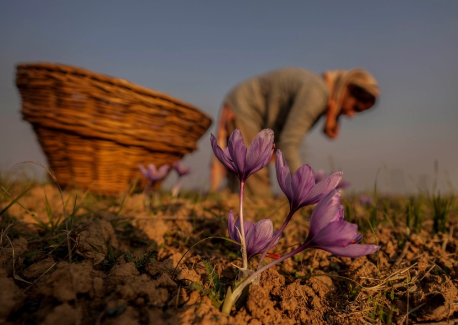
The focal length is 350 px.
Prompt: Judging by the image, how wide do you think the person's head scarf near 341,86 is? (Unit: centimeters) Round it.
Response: about 25 centimeters

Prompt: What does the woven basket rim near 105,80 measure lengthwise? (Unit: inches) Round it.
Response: about 17 inches

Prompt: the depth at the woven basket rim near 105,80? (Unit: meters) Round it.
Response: about 0.75 meters

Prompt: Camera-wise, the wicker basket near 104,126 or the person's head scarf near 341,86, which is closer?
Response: the wicker basket

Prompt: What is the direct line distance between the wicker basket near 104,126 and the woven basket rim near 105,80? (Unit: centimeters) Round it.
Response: about 10 centimeters

